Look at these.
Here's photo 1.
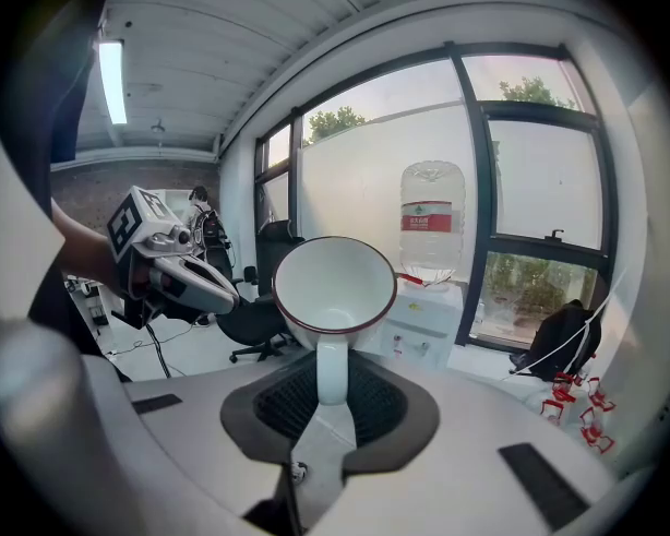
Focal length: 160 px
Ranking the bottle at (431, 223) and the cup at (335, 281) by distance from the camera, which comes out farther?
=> The bottle
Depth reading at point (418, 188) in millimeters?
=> 514 millimeters
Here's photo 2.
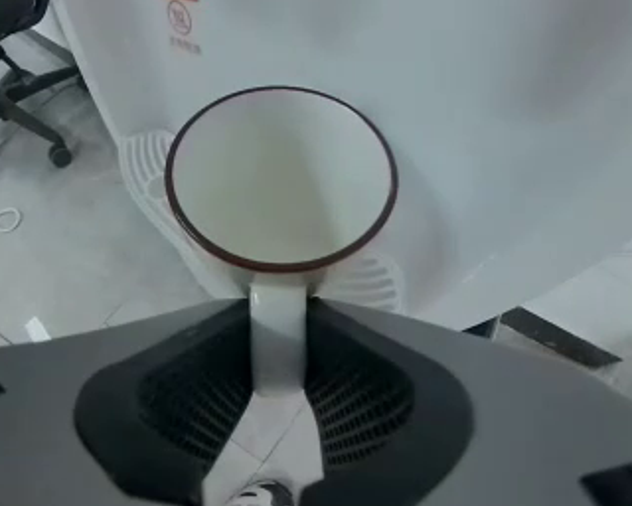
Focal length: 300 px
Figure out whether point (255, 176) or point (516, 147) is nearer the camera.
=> Point (516, 147)
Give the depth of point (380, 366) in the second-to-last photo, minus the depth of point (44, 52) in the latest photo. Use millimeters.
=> -695 millimeters
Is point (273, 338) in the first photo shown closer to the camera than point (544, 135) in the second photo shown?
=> No
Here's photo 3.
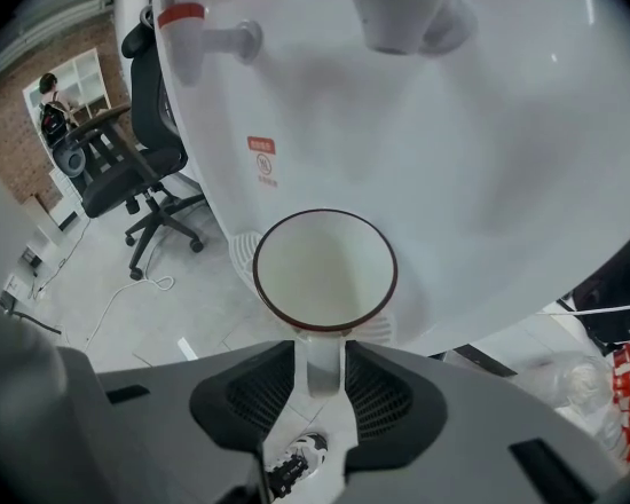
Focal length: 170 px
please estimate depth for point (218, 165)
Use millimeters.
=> 152 millimeters
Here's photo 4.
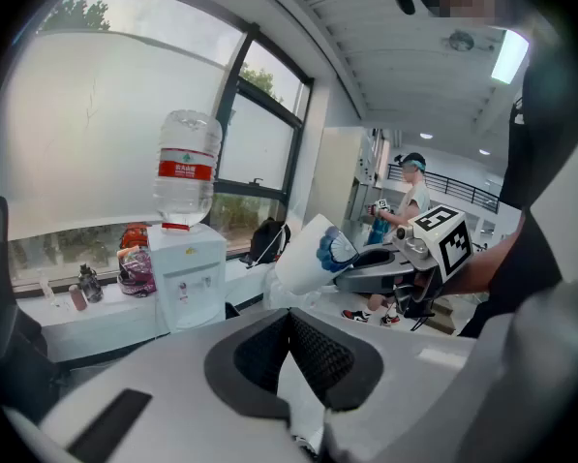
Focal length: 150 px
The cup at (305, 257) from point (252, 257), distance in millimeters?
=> 1291 millimeters
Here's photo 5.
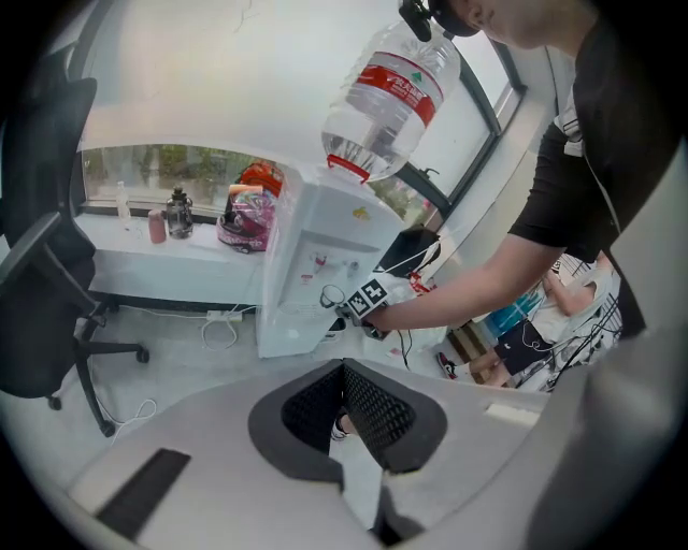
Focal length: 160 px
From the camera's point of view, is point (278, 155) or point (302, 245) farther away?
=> Point (278, 155)
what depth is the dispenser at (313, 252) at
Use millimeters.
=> 407 millimeters
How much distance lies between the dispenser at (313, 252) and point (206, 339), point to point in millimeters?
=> 774 millimeters
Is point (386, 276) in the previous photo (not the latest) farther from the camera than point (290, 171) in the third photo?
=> Yes
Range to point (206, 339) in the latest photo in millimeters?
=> 655 millimeters
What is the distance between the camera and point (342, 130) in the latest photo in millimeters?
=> 286 millimeters
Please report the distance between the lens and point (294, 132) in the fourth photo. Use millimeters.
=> 1481 millimeters
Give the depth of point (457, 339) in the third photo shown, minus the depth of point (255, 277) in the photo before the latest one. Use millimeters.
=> -1178 millimeters
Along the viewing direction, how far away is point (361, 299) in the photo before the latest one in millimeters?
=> 1726 millimeters
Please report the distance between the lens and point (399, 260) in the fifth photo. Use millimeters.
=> 1129 millimeters
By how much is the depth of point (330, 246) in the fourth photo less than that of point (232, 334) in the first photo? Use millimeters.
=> 774 millimeters
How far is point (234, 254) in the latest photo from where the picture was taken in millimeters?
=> 651 millimeters
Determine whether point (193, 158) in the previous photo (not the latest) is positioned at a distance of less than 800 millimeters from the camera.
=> Yes
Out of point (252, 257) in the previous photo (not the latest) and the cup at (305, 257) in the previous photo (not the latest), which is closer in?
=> The cup at (305, 257) in the previous photo (not the latest)
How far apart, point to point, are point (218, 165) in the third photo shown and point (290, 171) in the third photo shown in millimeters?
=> 93 millimeters
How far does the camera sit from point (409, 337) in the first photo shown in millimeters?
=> 579 millimeters
